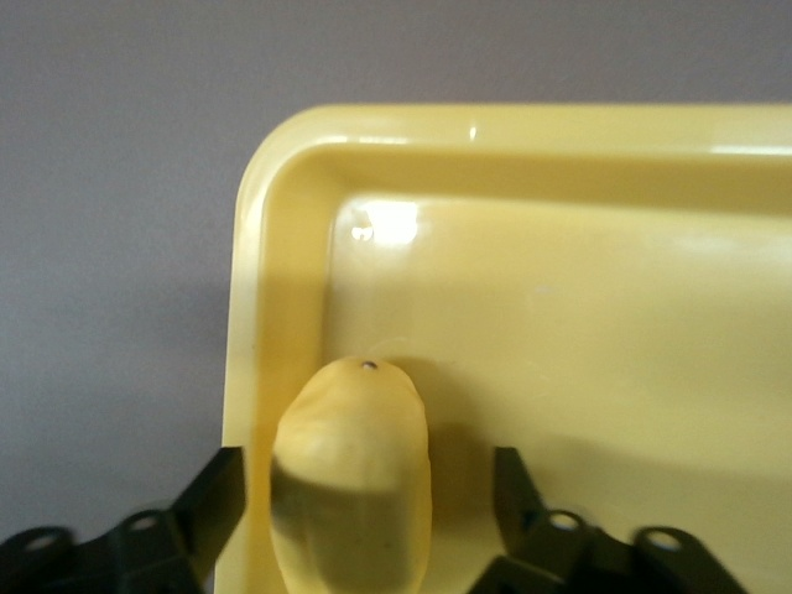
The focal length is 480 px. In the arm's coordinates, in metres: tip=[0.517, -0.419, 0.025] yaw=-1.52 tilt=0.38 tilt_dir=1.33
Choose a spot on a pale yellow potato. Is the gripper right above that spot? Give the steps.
Pale yellow potato: pixel (353, 483)
Where the gripper would land: (369, 483)
Error right in the image ≈ -0.001 m
Error up in the image ≈ 0.003 m
Image right, in the arm's axes = (cos(yaw), sin(yaw)) = (cos(-1.52), sin(-1.52)) = (0.051, -0.999)
Image up, in the arm's axes = (-sin(yaw), cos(yaw)) = (0.999, 0.051)
Move = error right × image right + error up × image up = -0.001 × (0.051, -0.999) + 0.003 × (0.999, 0.051) = (0.003, 0.001) m
New position = tip + move = (0.517, -0.419) + (0.003, 0.001) = (0.520, -0.418) m
Distance to move = √(0.003² + 0.001²) = 0.003 m
Lined up (within 0.02 m)? 0.003 < 0.02, so yes
